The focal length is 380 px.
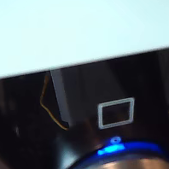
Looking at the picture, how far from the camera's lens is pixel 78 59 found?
97 millimetres

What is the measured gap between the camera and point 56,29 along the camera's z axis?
94mm

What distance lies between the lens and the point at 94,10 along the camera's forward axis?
9.4 centimetres

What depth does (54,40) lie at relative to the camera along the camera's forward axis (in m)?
0.095

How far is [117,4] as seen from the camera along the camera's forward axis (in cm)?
9.5

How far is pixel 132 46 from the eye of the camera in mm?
99

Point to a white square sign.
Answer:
(116, 113)

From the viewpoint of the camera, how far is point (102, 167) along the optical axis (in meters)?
0.123

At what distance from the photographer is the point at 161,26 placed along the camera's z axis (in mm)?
98

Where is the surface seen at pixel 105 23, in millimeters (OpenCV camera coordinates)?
(5, -15, 96)

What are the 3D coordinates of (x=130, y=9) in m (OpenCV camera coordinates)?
(0.011, -0.018, 0.096)

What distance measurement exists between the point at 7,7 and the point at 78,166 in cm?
6.0
